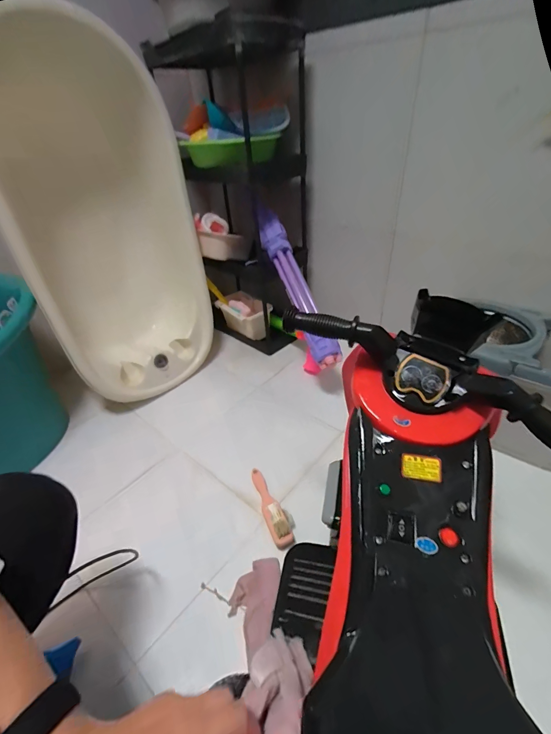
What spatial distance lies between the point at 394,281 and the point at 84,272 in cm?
102.0

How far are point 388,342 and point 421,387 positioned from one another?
0.211ft

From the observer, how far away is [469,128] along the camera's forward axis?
70.9 centimetres

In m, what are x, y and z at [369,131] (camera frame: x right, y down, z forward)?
(0.276, -0.687, 0.971)

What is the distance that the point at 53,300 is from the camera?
1188mm

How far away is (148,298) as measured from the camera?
50.42 inches

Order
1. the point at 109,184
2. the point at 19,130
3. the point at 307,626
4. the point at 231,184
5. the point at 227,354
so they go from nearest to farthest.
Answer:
the point at 307,626
the point at 19,130
the point at 109,184
the point at 231,184
the point at 227,354

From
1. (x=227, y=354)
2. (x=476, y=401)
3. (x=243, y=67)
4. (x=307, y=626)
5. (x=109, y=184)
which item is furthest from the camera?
(x=227, y=354)

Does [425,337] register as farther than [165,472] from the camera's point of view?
No

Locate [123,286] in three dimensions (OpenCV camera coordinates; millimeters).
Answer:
(-560, -295, 1231)

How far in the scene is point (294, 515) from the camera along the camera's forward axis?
26.36 inches

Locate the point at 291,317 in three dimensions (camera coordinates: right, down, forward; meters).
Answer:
(0.020, -0.061, 0.411)

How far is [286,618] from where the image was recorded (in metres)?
0.477

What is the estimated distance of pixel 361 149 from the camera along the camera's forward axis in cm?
101.7

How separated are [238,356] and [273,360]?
123 mm

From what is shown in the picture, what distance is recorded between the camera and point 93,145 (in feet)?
2.124

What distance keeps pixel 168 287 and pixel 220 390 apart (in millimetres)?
514

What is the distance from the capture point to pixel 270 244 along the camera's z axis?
94.8 centimetres

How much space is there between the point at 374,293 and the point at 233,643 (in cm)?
140.4

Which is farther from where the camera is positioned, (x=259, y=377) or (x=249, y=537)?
(x=259, y=377)

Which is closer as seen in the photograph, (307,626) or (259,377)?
(307,626)

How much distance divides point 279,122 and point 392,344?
0.802 metres

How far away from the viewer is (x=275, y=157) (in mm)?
893
